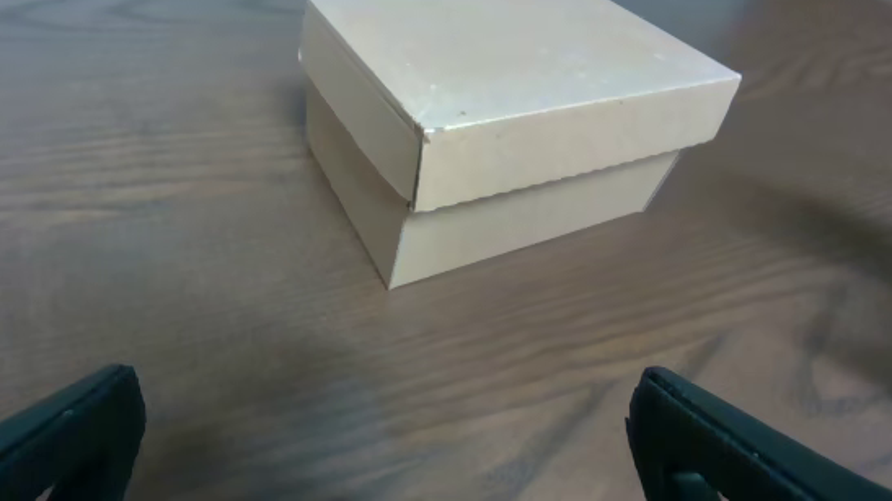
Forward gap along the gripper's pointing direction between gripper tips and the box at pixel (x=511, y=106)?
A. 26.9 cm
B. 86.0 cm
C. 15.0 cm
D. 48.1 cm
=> C
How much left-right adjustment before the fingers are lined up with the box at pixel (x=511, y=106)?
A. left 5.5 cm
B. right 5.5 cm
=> B
